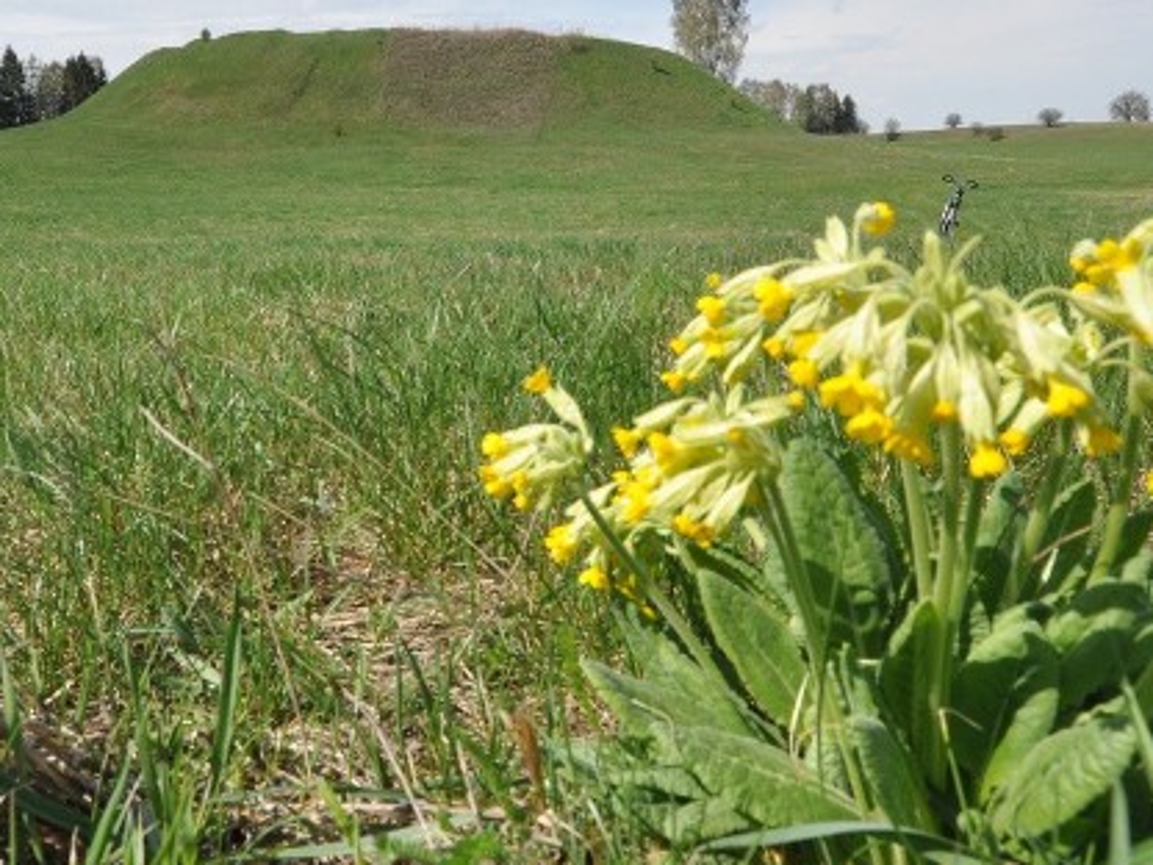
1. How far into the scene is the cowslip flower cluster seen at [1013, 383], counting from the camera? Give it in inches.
It's roughly 17.0 in from the lens.
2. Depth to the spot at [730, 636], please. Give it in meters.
Around 0.500 m.
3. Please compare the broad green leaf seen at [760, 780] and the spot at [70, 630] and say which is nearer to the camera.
The broad green leaf seen at [760, 780] is nearer.
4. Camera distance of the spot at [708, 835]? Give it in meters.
0.447 m from the camera.
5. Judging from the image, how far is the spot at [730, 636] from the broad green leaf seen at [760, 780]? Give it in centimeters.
Estimated: 7.2 cm.
